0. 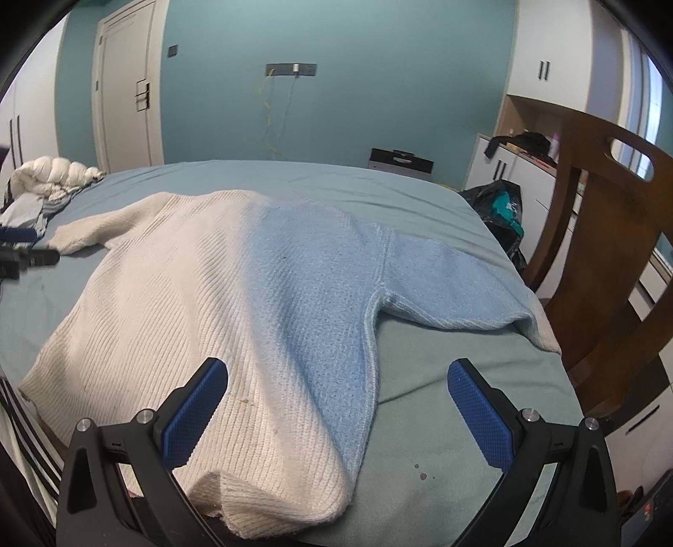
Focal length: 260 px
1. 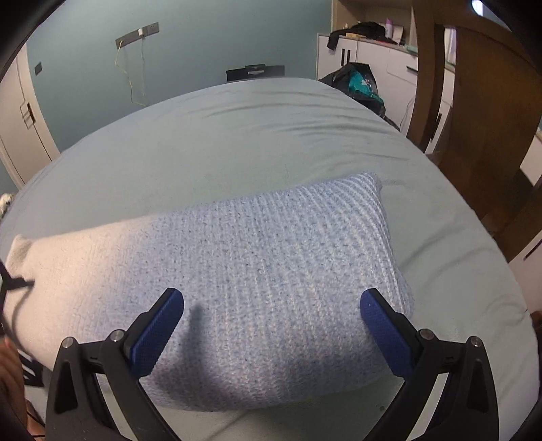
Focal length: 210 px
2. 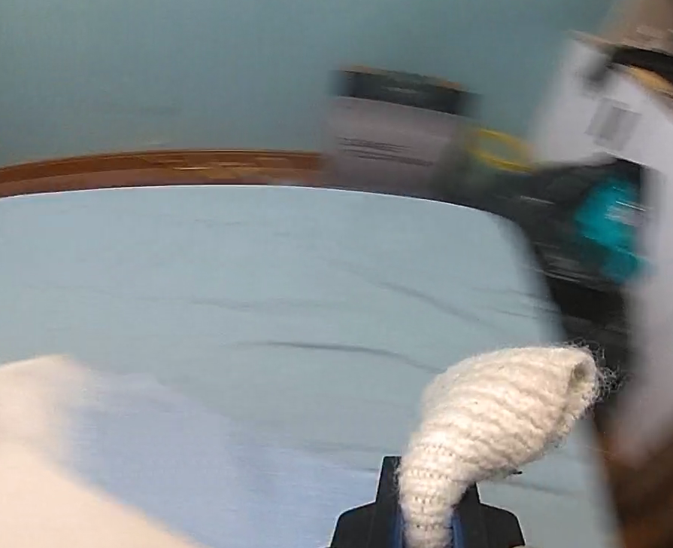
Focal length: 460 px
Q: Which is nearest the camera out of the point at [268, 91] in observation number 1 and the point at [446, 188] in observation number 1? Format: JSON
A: {"value": "point at [446, 188] in observation number 1"}
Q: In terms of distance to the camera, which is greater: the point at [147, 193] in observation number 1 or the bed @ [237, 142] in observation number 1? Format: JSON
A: {"value": "bed @ [237, 142] in observation number 1"}
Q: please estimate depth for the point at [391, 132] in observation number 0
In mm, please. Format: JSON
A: {"value_mm": 1471}
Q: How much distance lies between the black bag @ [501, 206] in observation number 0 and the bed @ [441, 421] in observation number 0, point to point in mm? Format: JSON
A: {"value_mm": 1154}
